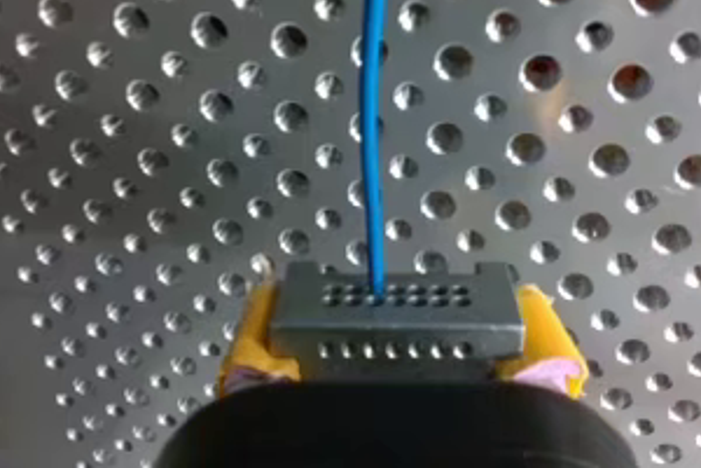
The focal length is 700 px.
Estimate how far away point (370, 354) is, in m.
0.12
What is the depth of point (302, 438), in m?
0.08
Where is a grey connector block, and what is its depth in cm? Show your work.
Position in the image: (428, 333)
Edges: (272, 320), (522, 323)
Span in the image = √((522 − 272)² + (323 − 320)²) = 250 px
Actual span ≈ 4.1 cm
Distance = focal length × actual span / span in the image = 700 × 4.1 / 250 = 11.5 cm
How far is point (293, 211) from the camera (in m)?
0.20
